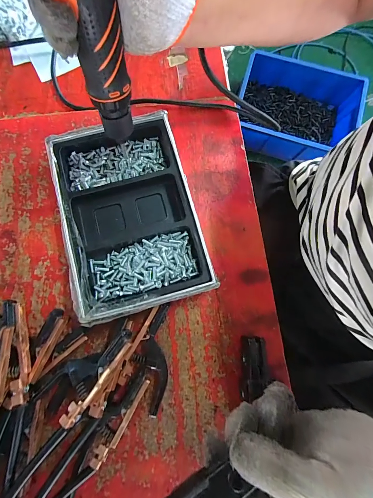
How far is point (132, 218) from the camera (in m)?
0.307
